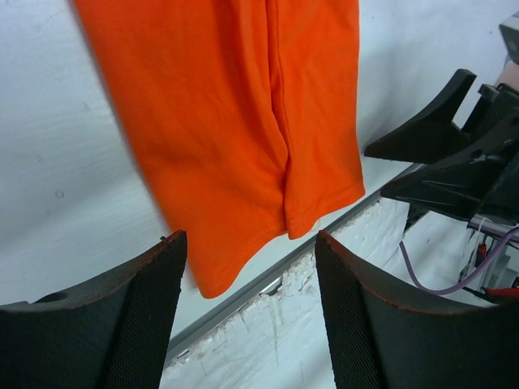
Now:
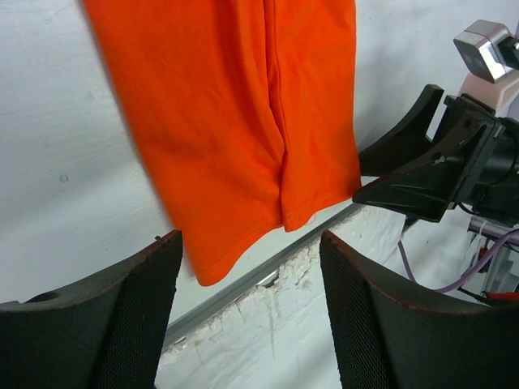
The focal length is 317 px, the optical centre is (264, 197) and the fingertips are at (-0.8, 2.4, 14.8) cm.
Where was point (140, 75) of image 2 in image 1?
[138, 84]
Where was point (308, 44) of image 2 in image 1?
[311, 46]
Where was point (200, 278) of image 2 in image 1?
[203, 290]
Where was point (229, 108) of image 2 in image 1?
[231, 115]
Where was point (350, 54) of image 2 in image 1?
[353, 55]
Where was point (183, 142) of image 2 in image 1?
[184, 151]
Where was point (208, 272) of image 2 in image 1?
[211, 284]
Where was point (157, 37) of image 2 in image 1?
[155, 43]
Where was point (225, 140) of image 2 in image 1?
[226, 148]
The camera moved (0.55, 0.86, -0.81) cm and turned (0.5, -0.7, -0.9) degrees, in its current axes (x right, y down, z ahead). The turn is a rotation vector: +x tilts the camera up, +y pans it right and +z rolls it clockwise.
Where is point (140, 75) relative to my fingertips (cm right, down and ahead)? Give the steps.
Same point in image 1: (138, 84)
Lens distortion: small
Corrected for the turn = (138, 84) rotated by (-0.5, 0.7, 0.9) degrees = (145, 86)
Disparity in y = 86 − 75 = 11 px
Pixels from centre = 86 − 197 = -111 px
Depth = (focal length × move down − pixels from centre × move ahead) / disparity = (317 × 0.86 − (-111) × (-0.81)) / 11 = (272.62 − 89.91) / 11 = 182.71 / 11 = 16.6 cm
Right of the camera = (x − centre x) × depth / focal length = (140 − 264) × 16.6 / 317 = -6.5 cm
Down from the camera = (y − centre y) × depth / focal length = (75 − 197) × 16.6 / 317 = -6.4 cm
From the fingertips = (right, down, depth) − fingertips = (-6.5, -6.4, 16.6) − (-0.8, 2.4, 14.8) = (-5.7, -8.8, 1.8) cm
Is that point where the fingertips would close? no
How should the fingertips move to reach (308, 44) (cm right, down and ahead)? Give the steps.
Same point in image 1: (311, 46)
Lens distortion: small
Corrected for the turn = (311, 46) rotated by (-0.5, 0.7, 0.9) degrees = (317, 50)
Disparity in x = 317 − 308 = 9 px, too small to triangulate
Estimated depth ≈ 24.3 cm
Right of the camera = (x − centre x) × depth / focal length = (308 − 264) × 24.3 / 317 = 3.4 cm
Down from the camera = (y − centre y) × depth / focal length = (44 − 197) × 24.3 / 317 = -11.7 cm
From the fingertips = (right, down, depth) − fingertips = (3.4, -11.7, 24.3) − (-0.8, 2.4, 14.8) = (4.2, -14.1, 9.5) cm
Is that point where the fingertips would close? no
